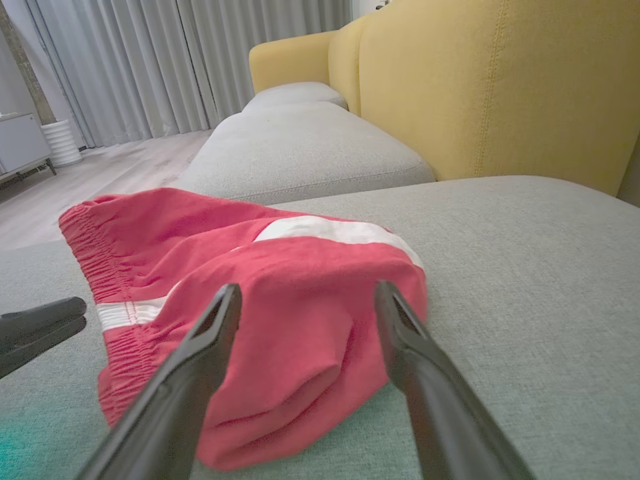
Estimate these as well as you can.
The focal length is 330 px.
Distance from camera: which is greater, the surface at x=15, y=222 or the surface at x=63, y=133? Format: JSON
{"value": "surface at x=63, y=133"}
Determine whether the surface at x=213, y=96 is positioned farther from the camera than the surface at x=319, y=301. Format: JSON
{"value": true}
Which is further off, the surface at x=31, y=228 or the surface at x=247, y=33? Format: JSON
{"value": "surface at x=247, y=33"}
